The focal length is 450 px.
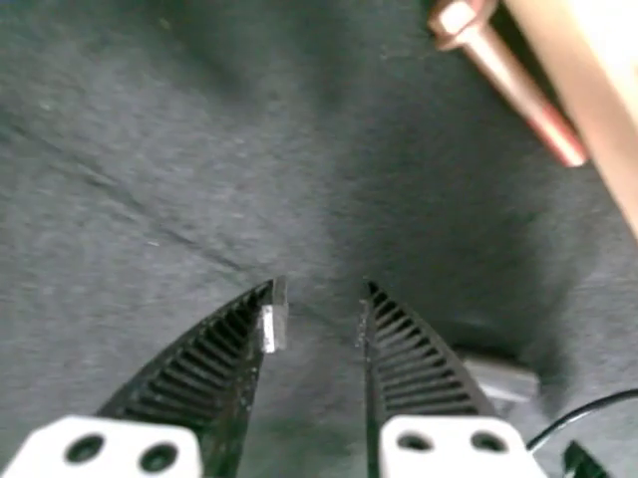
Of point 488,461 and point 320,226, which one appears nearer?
point 488,461

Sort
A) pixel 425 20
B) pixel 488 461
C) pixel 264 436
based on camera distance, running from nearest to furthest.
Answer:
1. pixel 488 461
2. pixel 425 20
3. pixel 264 436

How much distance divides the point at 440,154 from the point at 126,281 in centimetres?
12.4

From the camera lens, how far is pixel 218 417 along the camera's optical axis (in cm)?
8.4

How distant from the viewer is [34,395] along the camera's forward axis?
19.2 centimetres

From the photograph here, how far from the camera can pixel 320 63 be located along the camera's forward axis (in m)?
0.143

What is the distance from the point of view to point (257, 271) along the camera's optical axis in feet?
0.564

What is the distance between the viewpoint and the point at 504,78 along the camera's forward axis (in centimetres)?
13.7

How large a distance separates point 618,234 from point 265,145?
0.134 meters

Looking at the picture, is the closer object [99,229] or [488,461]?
[488,461]

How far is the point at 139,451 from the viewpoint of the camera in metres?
0.070

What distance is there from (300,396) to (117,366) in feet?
0.255

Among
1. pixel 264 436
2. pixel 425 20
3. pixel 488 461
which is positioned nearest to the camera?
pixel 488 461

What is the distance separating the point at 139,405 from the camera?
83 mm

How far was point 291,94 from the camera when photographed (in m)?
0.147

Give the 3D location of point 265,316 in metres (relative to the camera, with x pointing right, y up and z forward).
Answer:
(-0.011, -0.022, 0.118)

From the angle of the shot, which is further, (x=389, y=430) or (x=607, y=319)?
(x=607, y=319)

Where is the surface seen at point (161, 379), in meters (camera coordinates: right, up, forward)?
(-0.029, -0.029, 0.089)

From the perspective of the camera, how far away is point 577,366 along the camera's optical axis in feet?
0.640

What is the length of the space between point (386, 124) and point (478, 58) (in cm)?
3.3

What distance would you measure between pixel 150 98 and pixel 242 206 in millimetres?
46

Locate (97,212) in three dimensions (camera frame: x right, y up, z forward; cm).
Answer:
(-7.5, 0.7, 16.0)

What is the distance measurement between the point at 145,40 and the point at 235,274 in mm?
85
